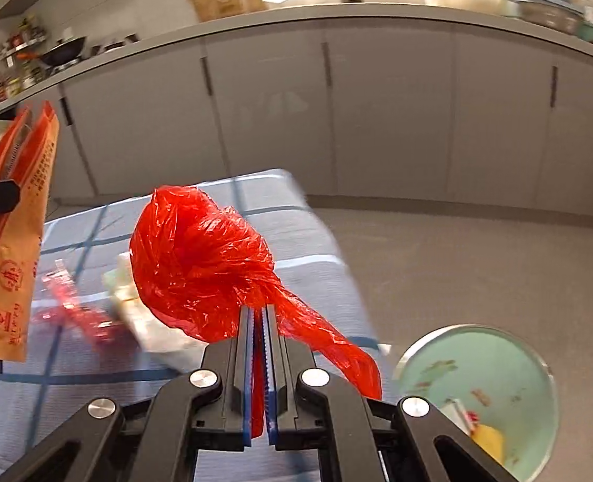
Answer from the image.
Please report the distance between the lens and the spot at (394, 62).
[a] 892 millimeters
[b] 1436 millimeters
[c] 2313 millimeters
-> [a] 892 millimeters
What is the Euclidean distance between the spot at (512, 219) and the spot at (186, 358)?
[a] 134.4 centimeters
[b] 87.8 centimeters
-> [a] 134.4 centimeters
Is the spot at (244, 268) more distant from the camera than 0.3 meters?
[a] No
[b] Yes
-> [a] No
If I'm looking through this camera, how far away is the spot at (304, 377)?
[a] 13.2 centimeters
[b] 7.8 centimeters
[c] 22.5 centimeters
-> [b] 7.8 centimeters
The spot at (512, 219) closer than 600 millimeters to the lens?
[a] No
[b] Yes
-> [a] No
